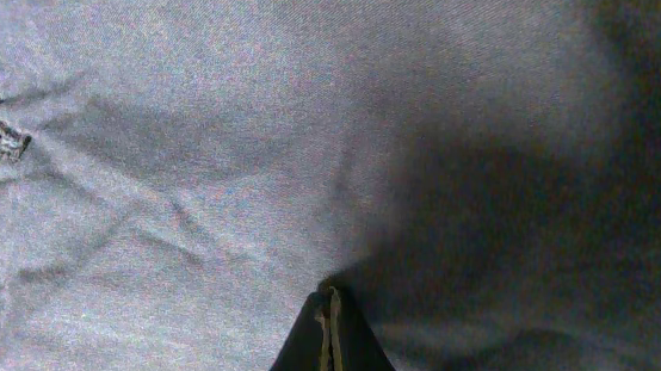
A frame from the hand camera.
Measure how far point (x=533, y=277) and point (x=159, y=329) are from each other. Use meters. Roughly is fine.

Approx. 0.11 m.

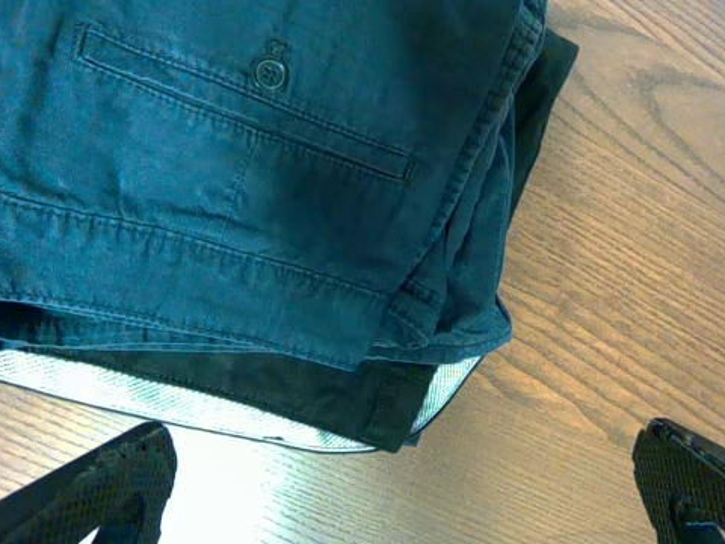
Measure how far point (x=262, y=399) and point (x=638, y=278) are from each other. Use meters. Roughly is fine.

Approx. 0.27 m.

